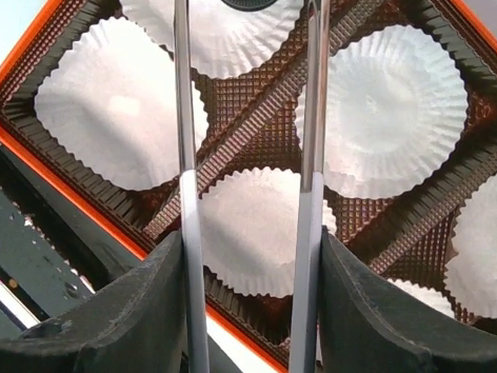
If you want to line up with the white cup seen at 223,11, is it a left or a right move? left
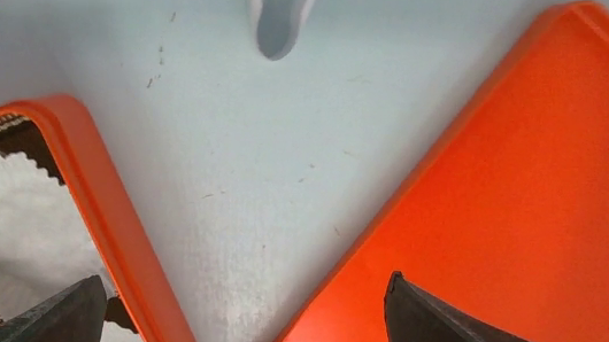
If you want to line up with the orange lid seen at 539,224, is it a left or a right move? right
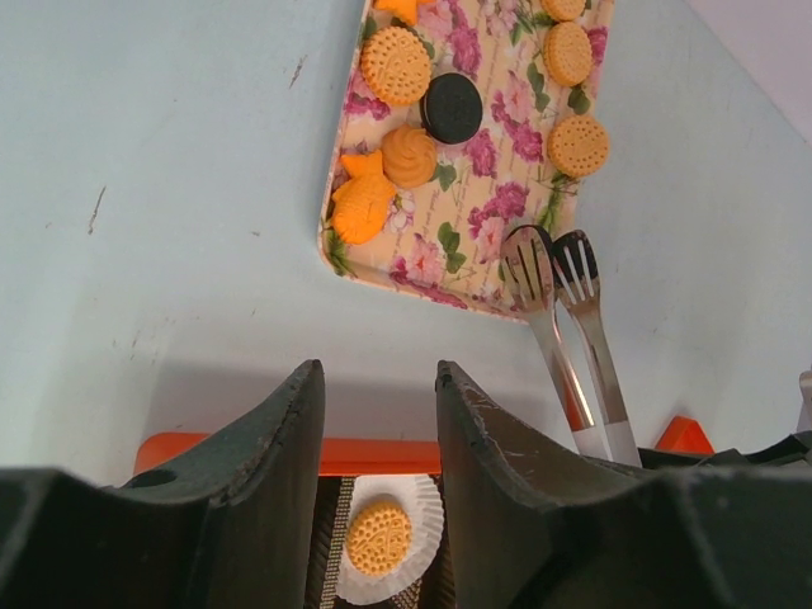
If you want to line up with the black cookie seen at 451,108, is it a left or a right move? right
